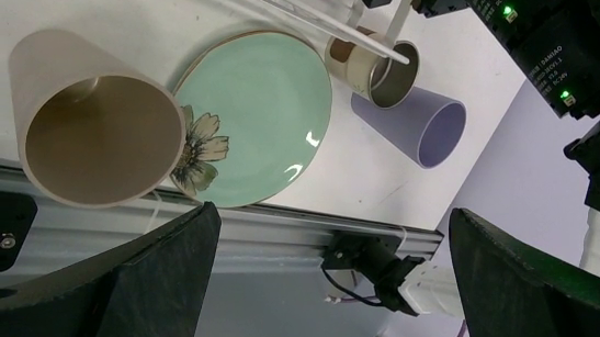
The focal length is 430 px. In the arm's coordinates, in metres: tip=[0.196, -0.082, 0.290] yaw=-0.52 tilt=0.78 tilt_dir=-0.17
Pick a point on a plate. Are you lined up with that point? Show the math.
Plate: pixel (255, 97)
Spot straight below the gripper: (87, 17)
Offset right in the picture ≈ 0.126 m
Offset up in the picture ≈ -0.107 m
Picture right, in the arm's axes = (cos(yaw), sin(yaw)) = (cos(-0.52), sin(-0.52)) = (0.868, -0.497)
Picture up, in the arm's axes = (-sin(yaw), cos(yaw)) = (0.497, 0.868)
Move = offset right × picture right + offset up × picture up = 0.126 × (0.868, -0.497) + (-0.107) × (0.497, 0.868) = (0.056, -0.155) m
Target = tip + move = (0.196, -0.082) + (0.056, -0.155) = (0.252, -0.237) m
Length of the move = √(0.056² + (-0.155)²) = 0.165 m
Lined up (within 0.02 m)? 0.165 ≥ 0.02, so no
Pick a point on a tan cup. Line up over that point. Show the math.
Tan cup: pixel (344, 64)
Spot straight below the gripper: (87, 17)
Offset right in the picture ≈ 0.222 m
Offset up in the picture ≈ -0.088 m
Picture right, in the arm's axes = (cos(yaw), sin(yaw)) = (cos(-0.52), sin(-0.52)) = (0.868, -0.497)
Picture up, in the arm's axes = (-sin(yaw), cos(yaw)) = (0.497, 0.868)
Move = offset right × picture right + offset up × picture up = 0.222 × (0.868, -0.497) + (-0.088) × (0.497, 0.868) = (0.149, -0.187) m
Target = tip + move = (0.196, -0.082) + (0.149, -0.187) = (0.345, -0.269) m
Length of the move = √(0.149² + (-0.187)²) = 0.239 m
Lined up before the move (within 0.02 m)? 0.239 ≥ 0.02, so no
